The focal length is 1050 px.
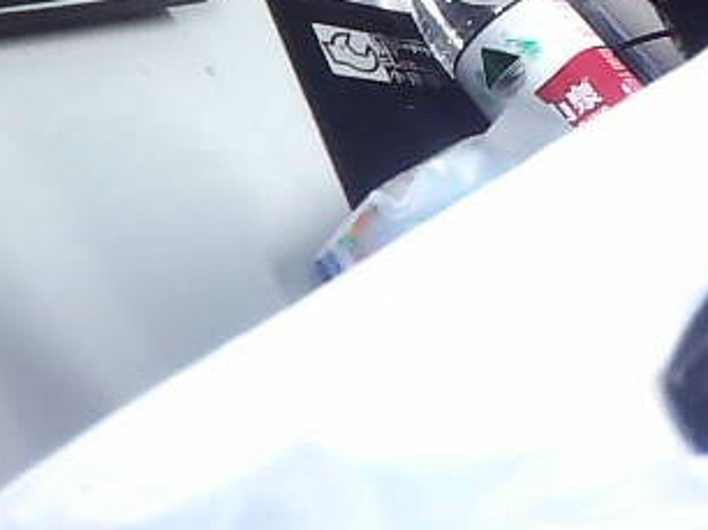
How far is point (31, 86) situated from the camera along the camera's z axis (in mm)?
364

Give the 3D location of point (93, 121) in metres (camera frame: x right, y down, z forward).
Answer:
(-0.092, -0.051, 0.369)

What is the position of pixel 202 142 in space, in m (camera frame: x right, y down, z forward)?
(-0.057, -0.046, 0.390)

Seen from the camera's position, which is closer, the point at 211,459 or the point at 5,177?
the point at 211,459

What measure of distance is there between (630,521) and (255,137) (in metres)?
0.29

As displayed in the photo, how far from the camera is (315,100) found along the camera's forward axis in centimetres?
43.7

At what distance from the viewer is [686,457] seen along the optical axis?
5.41 inches

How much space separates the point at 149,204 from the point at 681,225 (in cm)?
24.9

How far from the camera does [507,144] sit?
369mm

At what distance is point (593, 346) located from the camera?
0.13 meters

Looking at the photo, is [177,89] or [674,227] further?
[177,89]

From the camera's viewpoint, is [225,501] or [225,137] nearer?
[225,501]

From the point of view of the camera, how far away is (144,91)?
0.39m

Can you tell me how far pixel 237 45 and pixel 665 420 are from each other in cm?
33.0

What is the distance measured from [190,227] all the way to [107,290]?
0.04m

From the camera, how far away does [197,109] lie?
0.40 meters

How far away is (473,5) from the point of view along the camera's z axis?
0.50m

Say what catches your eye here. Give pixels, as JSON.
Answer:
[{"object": "red-capped water bottle", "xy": [507, 38]}]
